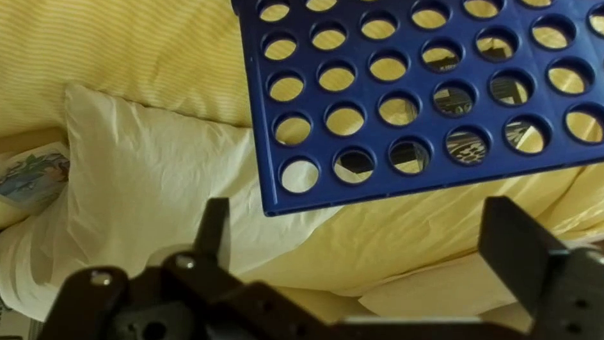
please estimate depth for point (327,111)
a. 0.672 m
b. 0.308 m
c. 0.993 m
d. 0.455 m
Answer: b
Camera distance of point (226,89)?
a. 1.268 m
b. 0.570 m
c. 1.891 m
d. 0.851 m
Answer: b
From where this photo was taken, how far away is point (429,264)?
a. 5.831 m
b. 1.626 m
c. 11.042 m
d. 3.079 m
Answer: b
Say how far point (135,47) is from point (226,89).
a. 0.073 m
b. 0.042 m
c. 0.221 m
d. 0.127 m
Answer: d
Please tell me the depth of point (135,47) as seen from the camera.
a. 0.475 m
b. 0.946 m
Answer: a
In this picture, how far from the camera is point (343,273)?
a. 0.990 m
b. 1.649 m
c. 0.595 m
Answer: b
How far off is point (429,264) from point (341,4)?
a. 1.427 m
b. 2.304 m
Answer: a
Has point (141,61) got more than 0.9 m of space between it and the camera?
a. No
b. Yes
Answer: a
